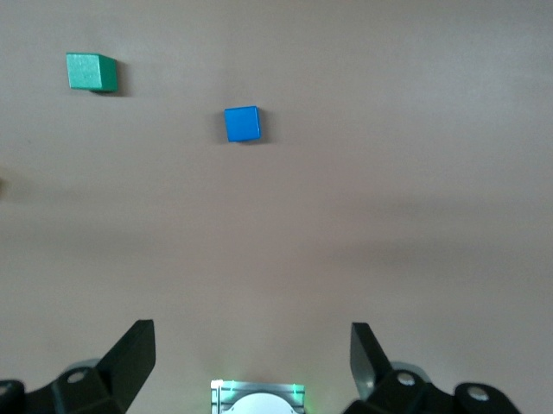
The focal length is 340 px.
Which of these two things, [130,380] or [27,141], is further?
[27,141]

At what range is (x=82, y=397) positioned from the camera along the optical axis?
9.7 centimetres

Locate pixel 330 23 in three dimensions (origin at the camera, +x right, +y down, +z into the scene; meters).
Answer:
(0.080, -0.287, 0.515)

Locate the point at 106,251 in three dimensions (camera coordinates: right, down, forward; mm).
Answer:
(-318, 80, 615)

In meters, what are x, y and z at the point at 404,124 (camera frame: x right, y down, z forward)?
(0.211, -0.140, 0.556)

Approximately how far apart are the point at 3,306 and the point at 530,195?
1.007 meters

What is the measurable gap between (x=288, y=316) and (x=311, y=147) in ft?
1.078

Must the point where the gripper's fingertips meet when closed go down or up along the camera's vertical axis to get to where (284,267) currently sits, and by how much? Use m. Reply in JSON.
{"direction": "down", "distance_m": 0.051}

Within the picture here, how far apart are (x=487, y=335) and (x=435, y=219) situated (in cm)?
27.9

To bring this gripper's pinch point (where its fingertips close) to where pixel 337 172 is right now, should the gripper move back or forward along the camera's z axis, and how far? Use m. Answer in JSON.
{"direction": "forward", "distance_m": 0.413}

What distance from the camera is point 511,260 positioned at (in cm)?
62.2

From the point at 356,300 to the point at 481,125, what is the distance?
38.1cm

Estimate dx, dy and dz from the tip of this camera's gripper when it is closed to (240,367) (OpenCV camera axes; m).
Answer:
(-0.068, 0.269, 0.521)

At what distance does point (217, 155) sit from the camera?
56.9 centimetres

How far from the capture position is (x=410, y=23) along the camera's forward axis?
0.515 m

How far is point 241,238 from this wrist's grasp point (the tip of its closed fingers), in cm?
44.8

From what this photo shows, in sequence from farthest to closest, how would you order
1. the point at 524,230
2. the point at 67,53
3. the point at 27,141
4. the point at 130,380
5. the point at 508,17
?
the point at 524,230
the point at 27,141
the point at 508,17
the point at 67,53
the point at 130,380

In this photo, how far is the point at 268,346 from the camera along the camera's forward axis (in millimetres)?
671

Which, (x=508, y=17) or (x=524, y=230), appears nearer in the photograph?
(x=508, y=17)

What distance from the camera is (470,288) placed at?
0.637 m

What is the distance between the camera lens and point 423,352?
675 mm

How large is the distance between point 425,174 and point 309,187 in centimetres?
20.2

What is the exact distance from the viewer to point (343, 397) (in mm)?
706

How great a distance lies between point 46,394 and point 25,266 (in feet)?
2.162

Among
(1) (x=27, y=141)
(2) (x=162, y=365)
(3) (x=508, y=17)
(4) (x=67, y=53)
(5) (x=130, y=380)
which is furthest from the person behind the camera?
(2) (x=162, y=365)

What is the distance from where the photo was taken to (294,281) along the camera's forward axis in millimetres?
632

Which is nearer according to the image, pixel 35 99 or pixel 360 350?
pixel 360 350
